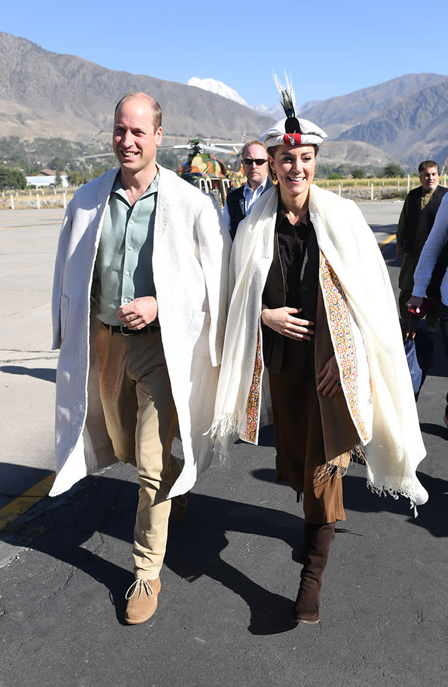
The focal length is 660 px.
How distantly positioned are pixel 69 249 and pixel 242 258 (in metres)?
0.82

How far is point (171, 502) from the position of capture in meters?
3.40

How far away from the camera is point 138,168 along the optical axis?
297 centimetres

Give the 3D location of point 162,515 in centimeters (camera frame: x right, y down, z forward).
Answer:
(-28, 79, 303)

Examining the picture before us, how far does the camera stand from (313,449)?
2.92 m

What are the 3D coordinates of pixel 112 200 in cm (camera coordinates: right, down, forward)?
(-51, -66, 306)

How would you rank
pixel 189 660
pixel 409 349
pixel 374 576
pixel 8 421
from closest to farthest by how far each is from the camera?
pixel 189 660 < pixel 374 576 < pixel 409 349 < pixel 8 421

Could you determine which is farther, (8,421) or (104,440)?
(8,421)

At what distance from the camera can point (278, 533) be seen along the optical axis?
3.61 meters

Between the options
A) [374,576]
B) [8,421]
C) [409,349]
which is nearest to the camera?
[374,576]

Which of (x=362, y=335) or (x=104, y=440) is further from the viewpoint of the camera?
(x=104, y=440)

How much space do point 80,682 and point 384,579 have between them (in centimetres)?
146

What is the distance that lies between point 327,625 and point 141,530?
2.98ft

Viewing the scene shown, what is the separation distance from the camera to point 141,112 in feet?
9.62

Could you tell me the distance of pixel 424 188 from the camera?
773 centimetres

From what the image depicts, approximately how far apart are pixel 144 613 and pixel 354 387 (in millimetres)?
1338

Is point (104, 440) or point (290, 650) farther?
point (104, 440)

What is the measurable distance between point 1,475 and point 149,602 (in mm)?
1802

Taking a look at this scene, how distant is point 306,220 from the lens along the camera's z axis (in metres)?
2.87

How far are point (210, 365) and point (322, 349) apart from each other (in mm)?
596

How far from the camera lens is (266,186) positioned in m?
5.46

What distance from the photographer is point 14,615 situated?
2.93 m

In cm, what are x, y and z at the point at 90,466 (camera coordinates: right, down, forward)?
(-66, 61, 328)
